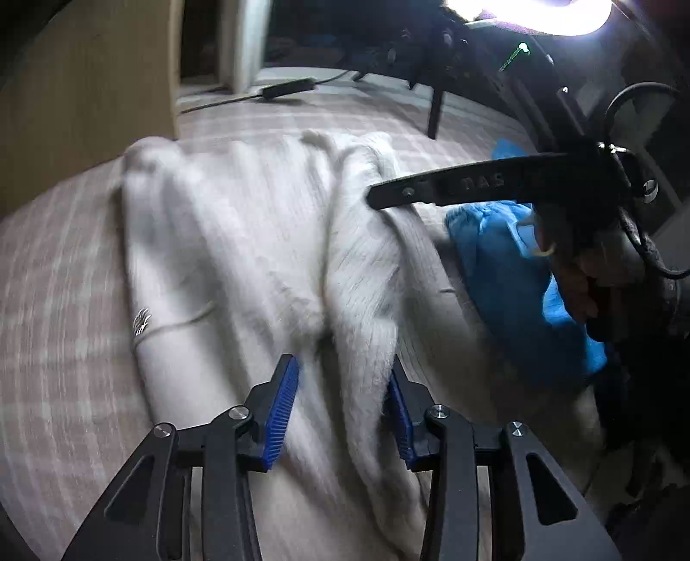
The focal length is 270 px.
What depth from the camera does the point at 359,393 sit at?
10.5 cm

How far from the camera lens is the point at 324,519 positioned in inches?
3.64

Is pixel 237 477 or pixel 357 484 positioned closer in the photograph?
pixel 237 477

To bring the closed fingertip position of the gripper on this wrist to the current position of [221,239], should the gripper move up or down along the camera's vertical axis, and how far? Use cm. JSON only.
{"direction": "up", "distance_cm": 6.4}

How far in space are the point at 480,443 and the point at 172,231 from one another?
191 millimetres

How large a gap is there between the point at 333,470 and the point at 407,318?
0.088 m

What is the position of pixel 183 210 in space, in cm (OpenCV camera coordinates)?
(-10.3, -5.2, 14.2)

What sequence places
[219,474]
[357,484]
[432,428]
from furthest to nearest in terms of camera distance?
[357,484] → [432,428] → [219,474]

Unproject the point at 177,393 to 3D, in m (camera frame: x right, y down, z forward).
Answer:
(-0.081, 0.049, 0.104)

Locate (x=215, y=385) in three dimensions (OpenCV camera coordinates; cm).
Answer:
(-6.2, 4.5, 11.3)

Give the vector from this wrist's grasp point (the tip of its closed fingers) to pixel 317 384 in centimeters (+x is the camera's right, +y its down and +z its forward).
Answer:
(-1.2, 0.9, -1.0)

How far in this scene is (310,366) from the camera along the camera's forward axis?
12.2cm

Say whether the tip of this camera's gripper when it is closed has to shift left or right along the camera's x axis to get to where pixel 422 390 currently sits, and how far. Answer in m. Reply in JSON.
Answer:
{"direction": "right", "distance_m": 0.030}

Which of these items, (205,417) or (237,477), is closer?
(237,477)

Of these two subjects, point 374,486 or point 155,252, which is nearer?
point 374,486

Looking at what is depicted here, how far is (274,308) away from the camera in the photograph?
127mm

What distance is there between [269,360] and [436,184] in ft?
0.387

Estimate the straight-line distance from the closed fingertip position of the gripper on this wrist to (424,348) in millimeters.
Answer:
46

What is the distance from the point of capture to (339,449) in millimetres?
110

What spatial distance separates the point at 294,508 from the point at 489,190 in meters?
0.175

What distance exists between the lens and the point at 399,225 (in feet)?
0.476

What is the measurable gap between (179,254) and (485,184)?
171 mm

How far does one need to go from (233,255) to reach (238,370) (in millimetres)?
60

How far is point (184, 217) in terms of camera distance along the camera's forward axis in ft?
0.463

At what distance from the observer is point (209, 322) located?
0.127 m

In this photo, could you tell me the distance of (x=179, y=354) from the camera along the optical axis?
11.3 centimetres

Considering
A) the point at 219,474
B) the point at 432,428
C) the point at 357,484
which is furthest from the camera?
the point at 357,484
